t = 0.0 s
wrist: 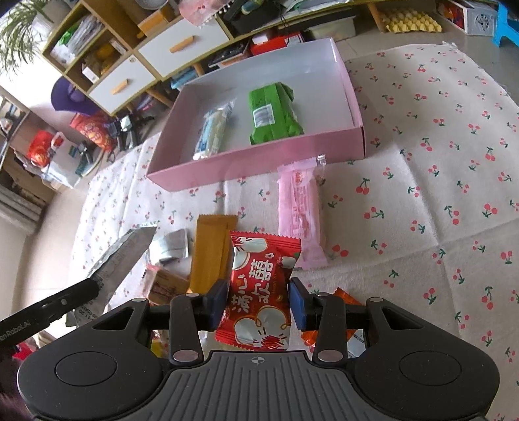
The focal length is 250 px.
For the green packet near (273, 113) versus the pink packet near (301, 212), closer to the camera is the pink packet.
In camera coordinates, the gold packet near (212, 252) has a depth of 226 mm.
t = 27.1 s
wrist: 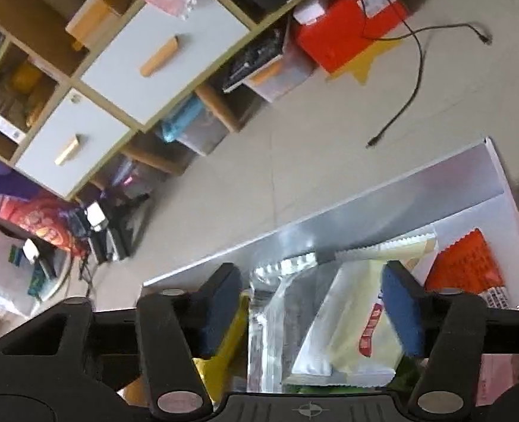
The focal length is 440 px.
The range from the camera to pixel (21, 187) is 1226 mm.
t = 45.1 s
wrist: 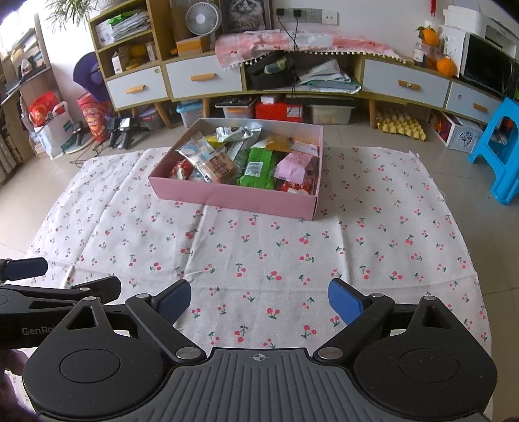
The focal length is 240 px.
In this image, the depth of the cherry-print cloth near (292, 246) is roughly 297 mm.
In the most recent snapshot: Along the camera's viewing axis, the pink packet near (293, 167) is 314 mm out.
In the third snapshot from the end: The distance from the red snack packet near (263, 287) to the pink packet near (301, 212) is 87 mm.
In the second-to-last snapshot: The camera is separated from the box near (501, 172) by 159 mm.
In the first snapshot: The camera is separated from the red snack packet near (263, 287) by 125 mm.
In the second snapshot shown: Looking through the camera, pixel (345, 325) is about 197 mm away.
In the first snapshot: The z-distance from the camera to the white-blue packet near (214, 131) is 291 mm.
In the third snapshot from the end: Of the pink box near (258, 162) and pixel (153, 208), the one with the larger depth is pixel (153, 208).
